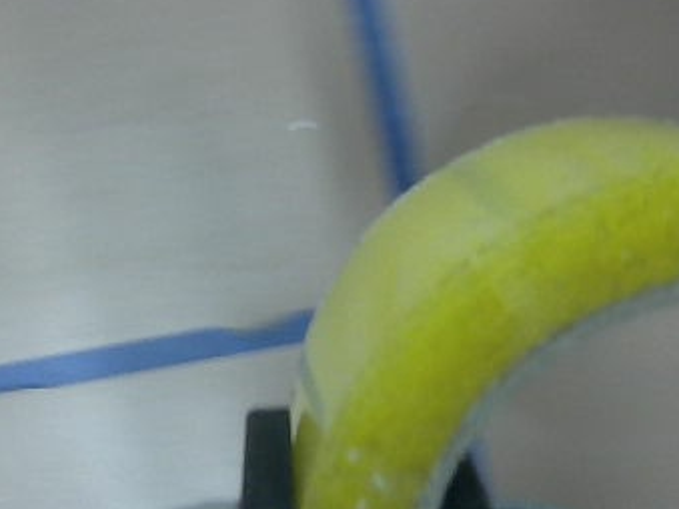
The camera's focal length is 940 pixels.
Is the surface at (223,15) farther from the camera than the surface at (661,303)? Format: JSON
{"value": true}
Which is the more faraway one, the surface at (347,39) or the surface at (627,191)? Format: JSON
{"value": "surface at (347,39)"}
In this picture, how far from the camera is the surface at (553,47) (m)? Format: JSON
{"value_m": 0.268}
